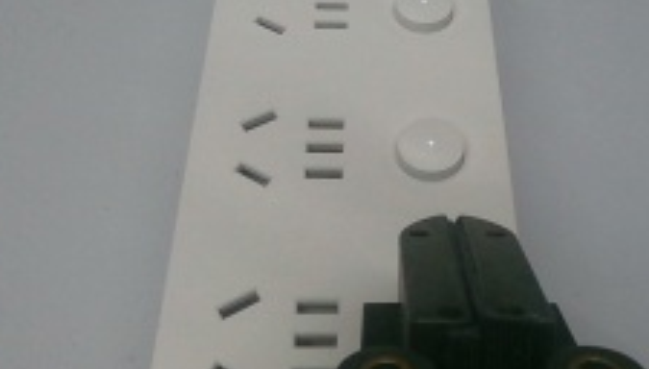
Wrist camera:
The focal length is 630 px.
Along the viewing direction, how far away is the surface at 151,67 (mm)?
190
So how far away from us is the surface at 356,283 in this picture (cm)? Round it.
12
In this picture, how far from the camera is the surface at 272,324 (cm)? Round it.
11
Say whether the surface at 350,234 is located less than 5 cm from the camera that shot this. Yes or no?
No.
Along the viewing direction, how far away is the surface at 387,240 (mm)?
121
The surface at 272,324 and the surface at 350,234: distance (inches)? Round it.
1
